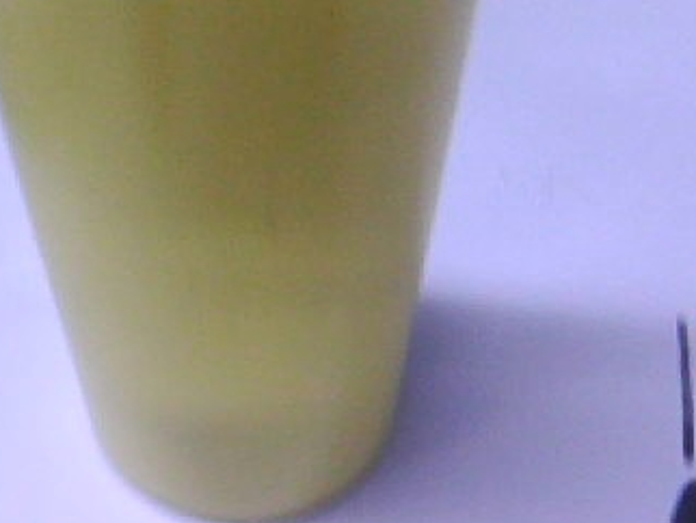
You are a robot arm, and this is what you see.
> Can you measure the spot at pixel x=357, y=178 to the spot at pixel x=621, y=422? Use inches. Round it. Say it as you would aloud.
five inches
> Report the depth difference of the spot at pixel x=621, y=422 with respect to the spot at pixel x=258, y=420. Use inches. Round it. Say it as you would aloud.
two inches
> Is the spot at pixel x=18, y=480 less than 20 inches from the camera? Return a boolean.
true
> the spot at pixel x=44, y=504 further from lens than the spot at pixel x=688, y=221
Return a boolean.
false
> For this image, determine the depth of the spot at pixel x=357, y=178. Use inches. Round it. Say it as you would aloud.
five inches
